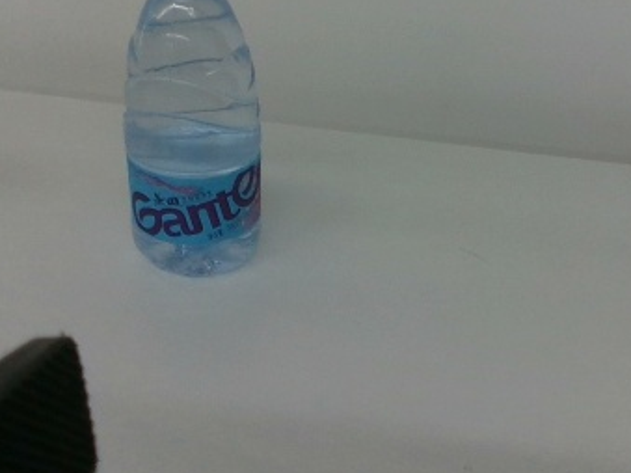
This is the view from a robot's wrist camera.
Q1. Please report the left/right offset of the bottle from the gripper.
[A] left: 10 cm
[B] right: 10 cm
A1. A

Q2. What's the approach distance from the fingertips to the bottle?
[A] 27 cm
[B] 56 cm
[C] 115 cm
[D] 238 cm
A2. A

